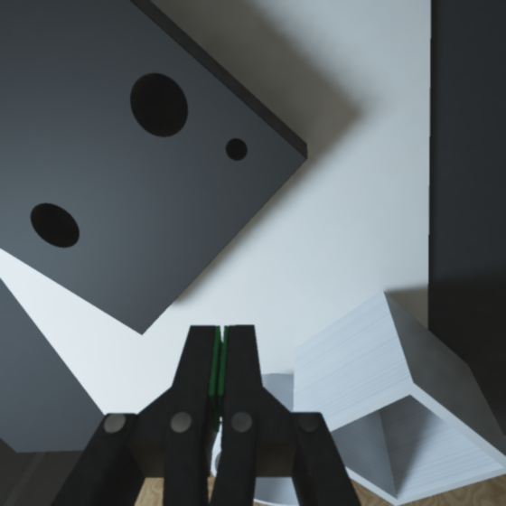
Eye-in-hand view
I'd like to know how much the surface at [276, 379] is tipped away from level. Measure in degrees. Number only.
83
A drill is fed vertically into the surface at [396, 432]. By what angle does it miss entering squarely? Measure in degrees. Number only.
90
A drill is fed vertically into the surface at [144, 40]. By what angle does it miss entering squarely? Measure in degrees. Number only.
0
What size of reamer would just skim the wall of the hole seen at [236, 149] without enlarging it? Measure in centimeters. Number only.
1
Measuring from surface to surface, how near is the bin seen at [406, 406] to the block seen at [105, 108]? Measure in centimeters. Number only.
10
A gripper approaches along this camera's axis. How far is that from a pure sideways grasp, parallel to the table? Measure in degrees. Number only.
57
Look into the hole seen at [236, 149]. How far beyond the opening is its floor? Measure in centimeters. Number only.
1
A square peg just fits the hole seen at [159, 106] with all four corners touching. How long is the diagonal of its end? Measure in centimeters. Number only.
3
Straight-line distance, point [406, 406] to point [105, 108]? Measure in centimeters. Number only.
29
